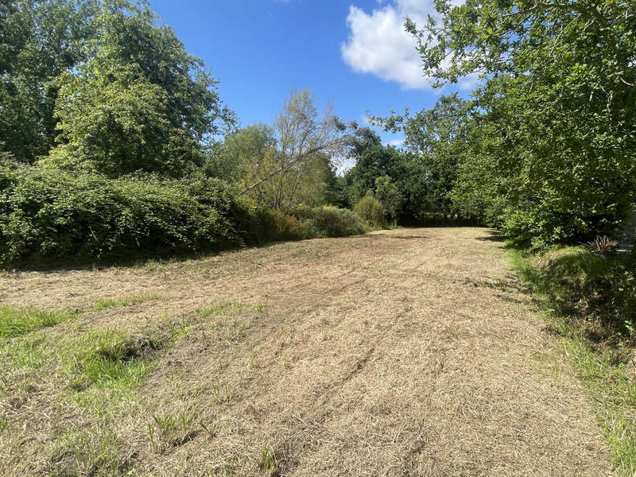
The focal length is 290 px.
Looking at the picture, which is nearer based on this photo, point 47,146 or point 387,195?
point 47,146

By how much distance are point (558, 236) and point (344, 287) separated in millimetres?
7490

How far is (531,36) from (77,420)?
22.0 ft

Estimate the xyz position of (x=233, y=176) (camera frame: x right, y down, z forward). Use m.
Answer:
(-3.69, -2.91, 14.13)

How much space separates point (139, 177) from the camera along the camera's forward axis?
9.87m

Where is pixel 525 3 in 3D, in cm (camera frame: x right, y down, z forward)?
(269, -302, 329)

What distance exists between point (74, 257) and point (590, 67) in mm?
9546

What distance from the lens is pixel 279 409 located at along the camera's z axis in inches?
90.7

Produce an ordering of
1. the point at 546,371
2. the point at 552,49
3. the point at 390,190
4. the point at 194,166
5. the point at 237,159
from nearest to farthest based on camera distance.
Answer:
the point at 546,371, the point at 552,49, the point at 194,166, the point at 237,159, the point at 390,190

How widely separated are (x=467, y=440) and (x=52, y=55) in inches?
932

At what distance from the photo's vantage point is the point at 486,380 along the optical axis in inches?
101

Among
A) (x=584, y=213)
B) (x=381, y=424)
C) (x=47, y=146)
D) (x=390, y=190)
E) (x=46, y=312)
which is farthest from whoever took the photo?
(x=390, y=190)

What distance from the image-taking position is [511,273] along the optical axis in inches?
274

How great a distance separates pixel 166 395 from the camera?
2.53m

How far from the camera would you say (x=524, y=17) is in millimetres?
3398

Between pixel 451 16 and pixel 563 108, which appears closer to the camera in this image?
pixel 563 108

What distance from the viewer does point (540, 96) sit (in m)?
3.60

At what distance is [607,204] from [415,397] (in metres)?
7.26

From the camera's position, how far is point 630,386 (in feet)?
7.41

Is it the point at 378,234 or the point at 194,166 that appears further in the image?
the point at 378,234

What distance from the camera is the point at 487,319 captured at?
3981 mm

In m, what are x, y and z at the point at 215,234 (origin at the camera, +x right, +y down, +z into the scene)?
(-3.01, -0.15, 9.49)

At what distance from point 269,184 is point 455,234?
41.5 ft
